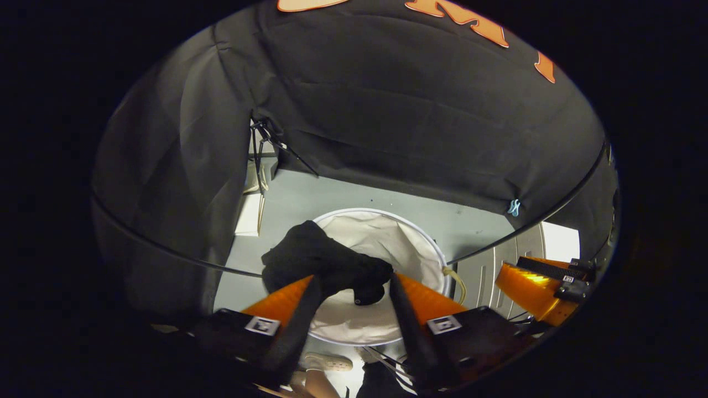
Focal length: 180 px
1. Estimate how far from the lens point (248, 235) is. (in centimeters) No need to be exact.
82
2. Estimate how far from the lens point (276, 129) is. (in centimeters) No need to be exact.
76
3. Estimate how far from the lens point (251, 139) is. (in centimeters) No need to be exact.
73
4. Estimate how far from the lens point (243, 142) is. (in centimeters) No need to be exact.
67
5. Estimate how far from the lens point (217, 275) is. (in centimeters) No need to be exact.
61
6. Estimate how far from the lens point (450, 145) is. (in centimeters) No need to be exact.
68
